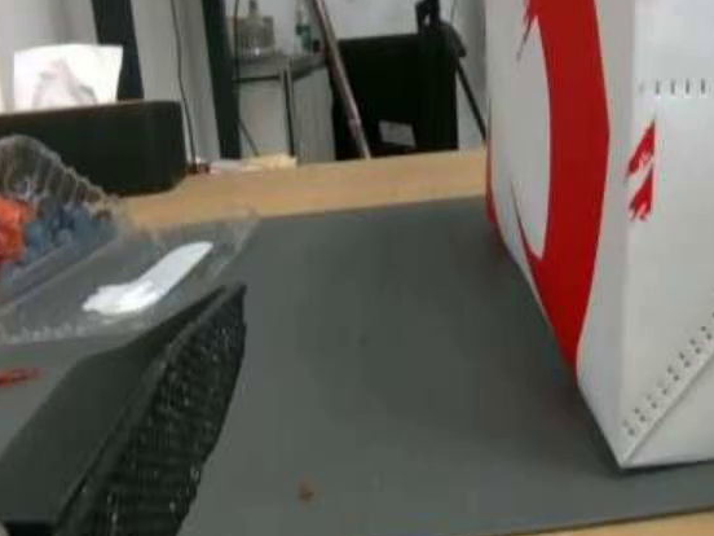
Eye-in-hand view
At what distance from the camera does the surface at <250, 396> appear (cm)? About 31.7 centimeters.
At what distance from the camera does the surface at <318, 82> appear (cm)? About 250.1 centimeters.
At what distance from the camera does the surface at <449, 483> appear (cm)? About 23.3 centimeters.
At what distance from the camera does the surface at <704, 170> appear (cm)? About 18.5 centimeters.
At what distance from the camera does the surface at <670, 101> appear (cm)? About 18.1 centimeters.
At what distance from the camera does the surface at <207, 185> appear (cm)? About 79.5 centimeters.
